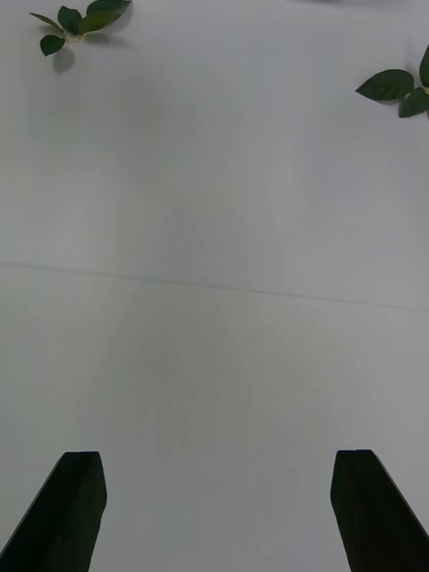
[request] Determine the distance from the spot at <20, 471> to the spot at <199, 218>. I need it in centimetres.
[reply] 29.9
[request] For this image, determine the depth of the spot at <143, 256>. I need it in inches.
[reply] 14.8
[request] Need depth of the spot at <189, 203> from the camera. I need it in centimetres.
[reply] 40.0
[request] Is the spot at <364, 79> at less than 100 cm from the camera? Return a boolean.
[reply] True
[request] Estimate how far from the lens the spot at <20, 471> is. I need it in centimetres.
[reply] 30.6
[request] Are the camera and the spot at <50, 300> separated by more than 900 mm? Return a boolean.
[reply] False
